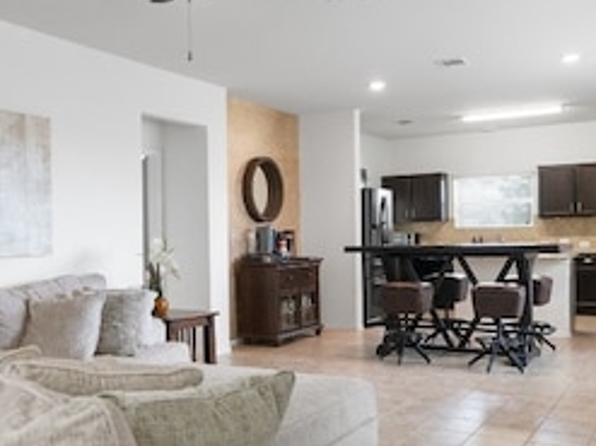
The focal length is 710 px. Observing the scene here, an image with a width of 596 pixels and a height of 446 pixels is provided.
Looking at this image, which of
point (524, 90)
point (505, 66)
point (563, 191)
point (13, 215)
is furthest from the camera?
point (563, 191)

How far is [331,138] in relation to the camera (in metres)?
8.29

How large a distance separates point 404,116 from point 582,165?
2567mm

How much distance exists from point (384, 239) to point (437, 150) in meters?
2.42

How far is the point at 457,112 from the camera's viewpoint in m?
8.55

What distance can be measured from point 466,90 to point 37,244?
4549 mm

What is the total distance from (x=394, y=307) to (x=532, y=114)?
383 cm

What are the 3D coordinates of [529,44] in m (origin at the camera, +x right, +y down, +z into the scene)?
(1.71, -1.34, 5.53)

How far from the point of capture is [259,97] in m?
7.28

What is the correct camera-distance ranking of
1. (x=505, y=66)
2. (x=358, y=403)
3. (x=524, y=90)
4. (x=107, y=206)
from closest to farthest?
1. (x=358, y=403)
2. (x=107, y=206)
3. (x=505, y=66)
4. (x=524, y=90)

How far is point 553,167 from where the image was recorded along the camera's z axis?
973cm

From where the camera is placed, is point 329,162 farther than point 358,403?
Yes

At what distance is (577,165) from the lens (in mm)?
9622

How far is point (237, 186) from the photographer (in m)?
7.22

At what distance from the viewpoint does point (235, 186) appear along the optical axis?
23.5 ft

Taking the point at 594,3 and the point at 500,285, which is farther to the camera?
the point at 500,285

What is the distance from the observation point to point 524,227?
10.1 meters

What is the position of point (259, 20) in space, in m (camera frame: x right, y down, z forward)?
(-0.27, -1.32, 4.65)

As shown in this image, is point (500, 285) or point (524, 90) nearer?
point (500, 285)

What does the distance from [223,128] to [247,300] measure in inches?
67.7

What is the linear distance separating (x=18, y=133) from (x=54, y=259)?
890 millimetres

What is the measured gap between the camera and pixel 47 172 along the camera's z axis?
15.2 feet

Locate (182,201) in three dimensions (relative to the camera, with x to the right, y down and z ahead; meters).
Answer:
(-1.12, -0.20, 6.60)
